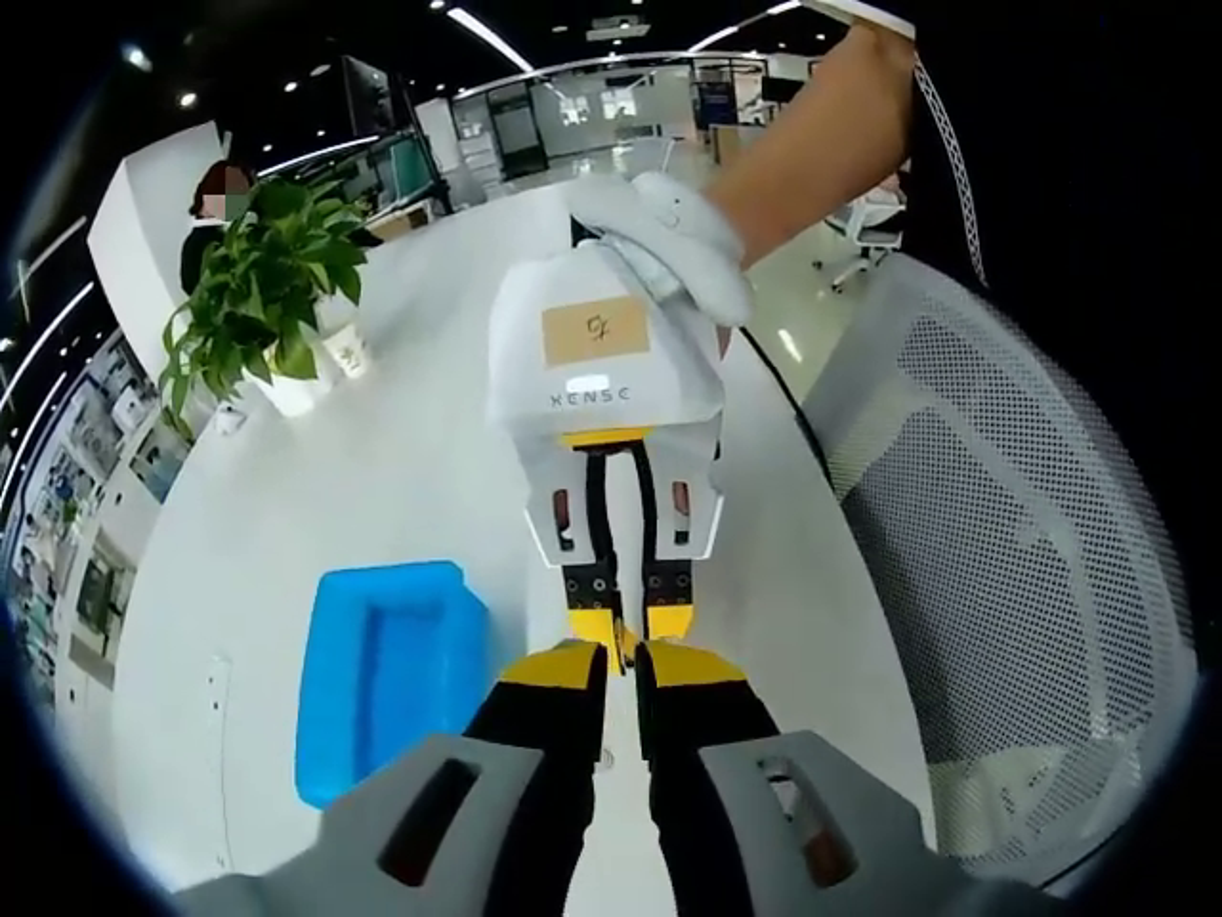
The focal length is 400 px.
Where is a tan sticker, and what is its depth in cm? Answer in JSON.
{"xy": [596, 329], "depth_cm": 9.4}
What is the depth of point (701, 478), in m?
0.162
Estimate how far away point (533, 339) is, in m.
0.097
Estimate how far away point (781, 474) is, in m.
0.281
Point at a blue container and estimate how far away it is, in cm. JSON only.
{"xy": [396, 673], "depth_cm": 21.8}
